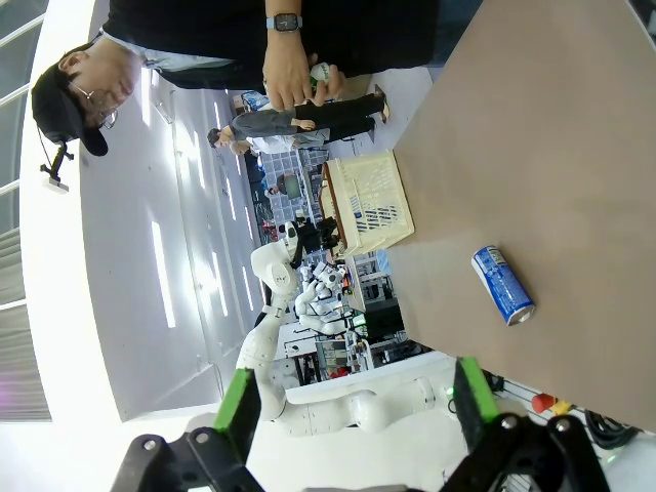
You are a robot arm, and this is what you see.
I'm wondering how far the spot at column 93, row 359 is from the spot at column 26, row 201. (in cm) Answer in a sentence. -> From the spot at column 26, row 201 to the spot at column 93, row 359 it is 162.5 cm.
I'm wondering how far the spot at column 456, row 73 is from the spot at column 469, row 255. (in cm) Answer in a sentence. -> From the spot at column 469, row 255 to the spot at column 456, row 73 it is 38.6 cm.
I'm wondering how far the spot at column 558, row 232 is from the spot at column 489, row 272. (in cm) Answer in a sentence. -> From the spot at column 489, row 272 to the spot at column 558, row 232 it is 14.7 cm.
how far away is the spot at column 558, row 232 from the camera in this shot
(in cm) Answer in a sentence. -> Looking through the camera, the spot at column 558, row 232 is about 43.7 cm away.
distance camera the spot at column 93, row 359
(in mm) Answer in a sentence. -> From the lens, the spot at column 93, row 359 is about 2472 mm away.
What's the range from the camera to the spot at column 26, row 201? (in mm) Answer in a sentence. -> The distance from the camera to the spot at column 26, row 201 is 2649 mm.
